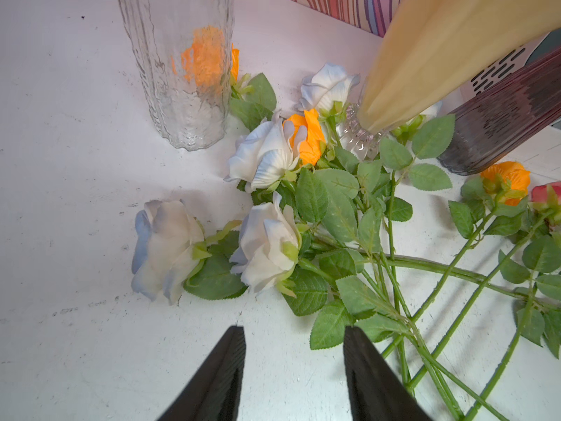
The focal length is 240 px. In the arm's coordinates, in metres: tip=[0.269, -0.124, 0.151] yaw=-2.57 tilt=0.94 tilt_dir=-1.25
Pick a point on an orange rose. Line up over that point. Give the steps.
Orange rose: pixel (505, 177)
Spot straight below the gripper: (243, 330)
Offset right in the picture ~ 0.376 m
Offset up in the picture ~ 0.193 m
Picture right, in the arm's axes = (cos(yaw), sin(yaw)) = (cos(-2.57), sin(-2.57)) = (-0.841, -0.541)
Picture up, in the arm's axes = (-sin(yaw), cos(yaw)) = (0.541, -0.841)
Move = offset right * picture right + offset up * picture up = 0.376 * (-0.841, -0.541) + 0.193 * (0.541, -0.841) = (-0.212, -0.366) m
Target = tip + move = (0.269, -0.124) + (-0.212, -0.366) = (0.057, -0.490) m
Distance to move = sqrt((-0.212)**2 + (-0.366)**2) = 0.423 m
Lined up before the move (within 0.02 m)? 0.423 >= 0.02, so no
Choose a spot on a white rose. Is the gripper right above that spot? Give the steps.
White rose: pixel (168, 230)
Spot straight below the gripper: (243, 330)
Offset right in the picture ~ -0.067 m
Offset up in the picture ~ 0.064 m
Picture right, in the arm's axes = (cos(yaw), sin(yaw)) = (cos(-2.57), sin(-2.57)) = (-0.841, -0.541)
Picture up, in the arm's axes = (-sin(yaw), cos(yaw)) = (0.541, -0.841)
Move = offset right * picture right + offset up * picture up = -0.067 * (-0.841, -0.541) + 0.064 * (0.541, -0.841) = (0.091, -0.018) m
Target = tip + move = (0.269, -0.124) + (0.091, -0.018) = (0.360, -0.142) m
Distance to move = sqrt(0.091**2 + (-0.018)**2) = 0.093 m
Lined up (within 0.02 m)? 0.093 >= 0.02, so no
